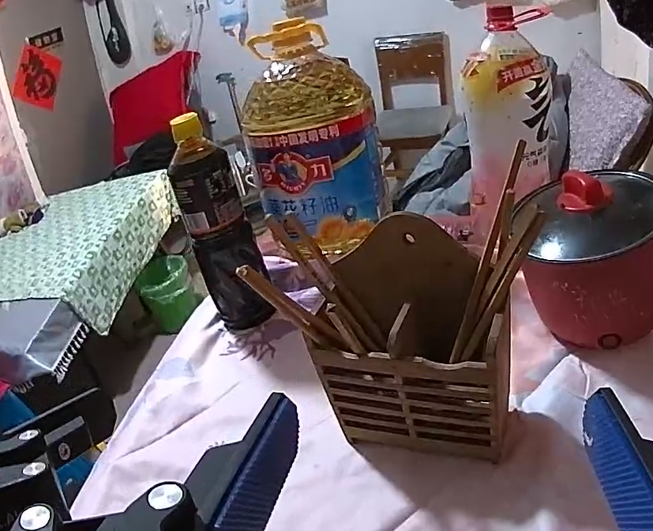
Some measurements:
As seen in the photo, which lies farther from the camera: the surface at (70, 275) or the surface at (213, 399)?
[1] the surface at (70, 275) [2] the surface at (213, 399)
Answer: 1
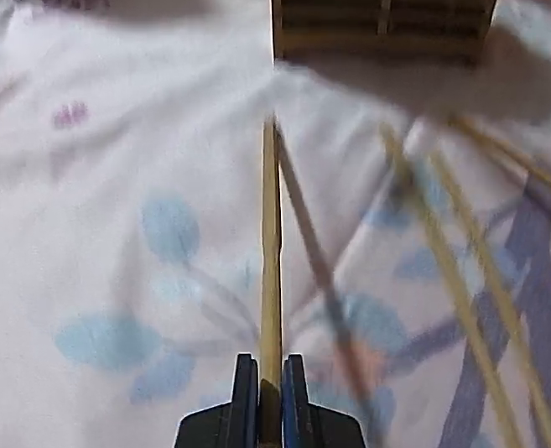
As seen in the photo, which lies farther from the camera: the surface at (73, 234) or the surface at (519, 87)?
[1] the surface at (73, 234) [2] the surface at (519, 87)
Answer: 2
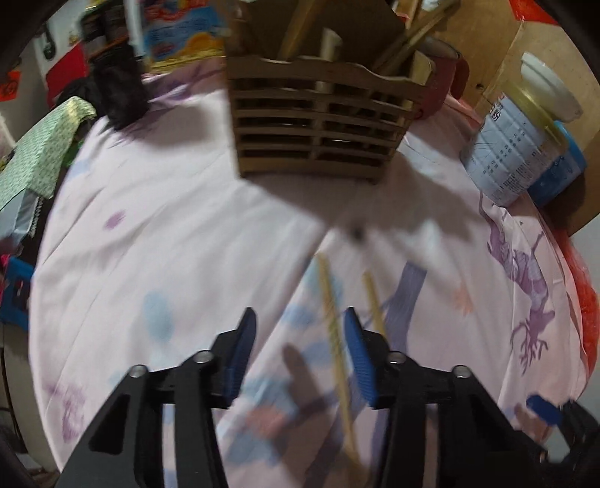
As seen in the photo, which lies farther from the camera: the surface at (339, 121) or the surface at (240, 427)?
[1] the surface at (240, 427) [2] the surface at (339, 121)
Answer: 2
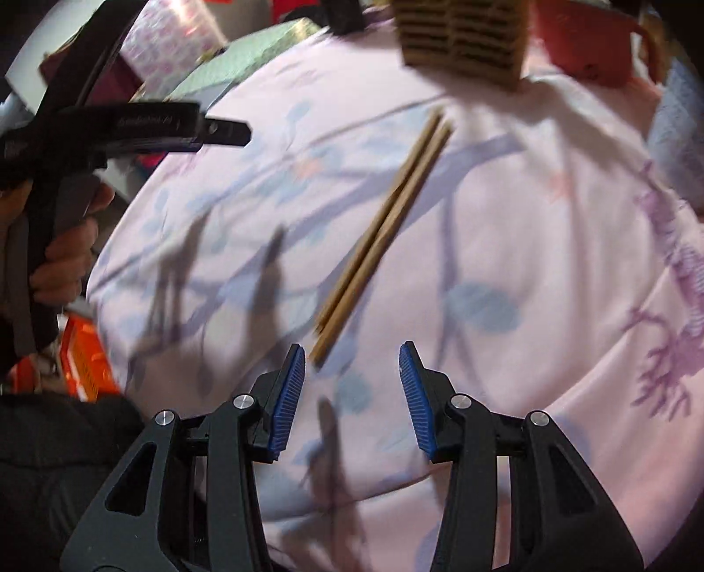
As seen in the photo, which lies farther from the camera: the surface at (437, 426) or the surface at (248, 269)?
[1] the surface at (437, 426) [2] the surface at (248, 269)
Answer: 2
